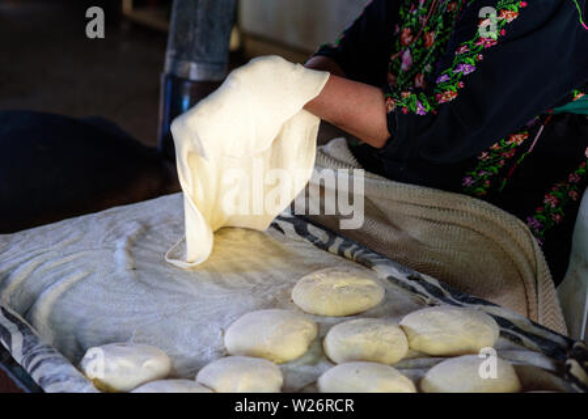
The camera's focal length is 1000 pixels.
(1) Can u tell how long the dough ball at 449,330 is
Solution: 11.0 cm
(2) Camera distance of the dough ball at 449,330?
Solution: 111.2 cm
